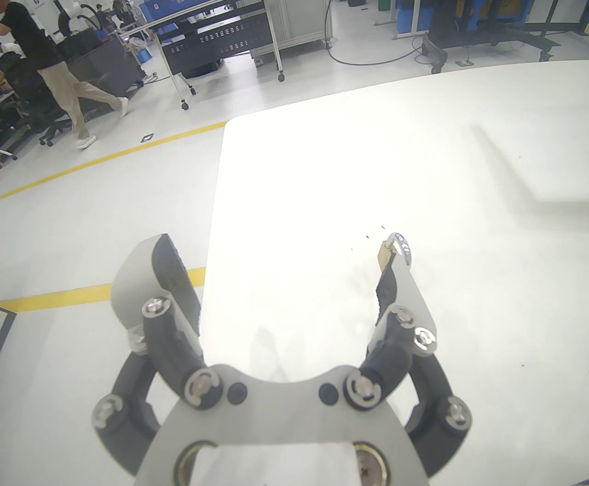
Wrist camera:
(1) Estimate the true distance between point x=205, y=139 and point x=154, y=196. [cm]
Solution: 65 cm.
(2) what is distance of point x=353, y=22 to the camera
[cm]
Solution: 285 cm.
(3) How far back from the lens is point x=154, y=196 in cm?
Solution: 149 cm.
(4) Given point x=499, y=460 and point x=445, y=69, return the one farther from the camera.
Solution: Point x=445, y=69.
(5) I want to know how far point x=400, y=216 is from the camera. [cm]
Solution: 26 cm.
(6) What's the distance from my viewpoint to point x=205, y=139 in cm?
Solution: 178 cm.
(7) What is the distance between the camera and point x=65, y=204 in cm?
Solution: 169 cm.
